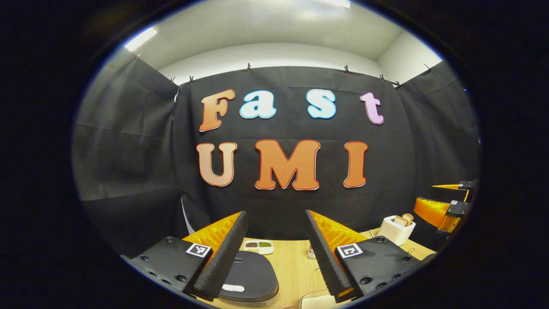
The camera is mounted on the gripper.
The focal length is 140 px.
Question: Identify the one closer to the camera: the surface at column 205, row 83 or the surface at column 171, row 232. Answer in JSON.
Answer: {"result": "surface at column 171, row 232"}

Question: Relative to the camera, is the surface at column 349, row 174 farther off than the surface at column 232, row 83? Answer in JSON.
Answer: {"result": false}

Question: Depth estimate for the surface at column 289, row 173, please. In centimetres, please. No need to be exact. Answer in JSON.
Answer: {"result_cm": 72}

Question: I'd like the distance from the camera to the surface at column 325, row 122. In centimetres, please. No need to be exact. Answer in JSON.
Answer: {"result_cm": 70}

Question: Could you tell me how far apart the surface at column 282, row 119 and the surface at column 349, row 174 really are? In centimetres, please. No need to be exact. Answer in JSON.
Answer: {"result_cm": 51}

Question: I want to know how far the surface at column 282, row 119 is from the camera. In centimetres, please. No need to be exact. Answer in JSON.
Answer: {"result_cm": 77}

